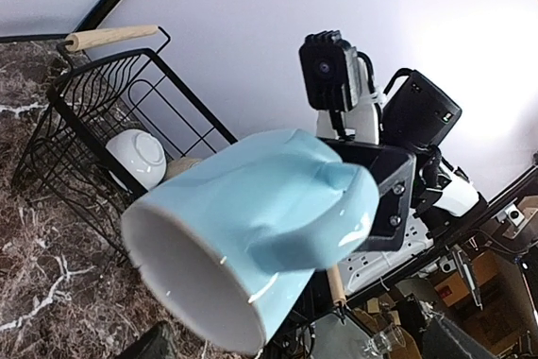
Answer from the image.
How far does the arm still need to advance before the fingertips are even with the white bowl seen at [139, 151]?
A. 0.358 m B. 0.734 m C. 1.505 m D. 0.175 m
A. 0.358 m
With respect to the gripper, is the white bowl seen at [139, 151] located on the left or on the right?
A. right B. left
B. left
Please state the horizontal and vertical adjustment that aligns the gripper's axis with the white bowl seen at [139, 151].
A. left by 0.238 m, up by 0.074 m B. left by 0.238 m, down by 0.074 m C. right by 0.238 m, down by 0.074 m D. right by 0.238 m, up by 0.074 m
B. left by 0.238 m, down by 0.074 m
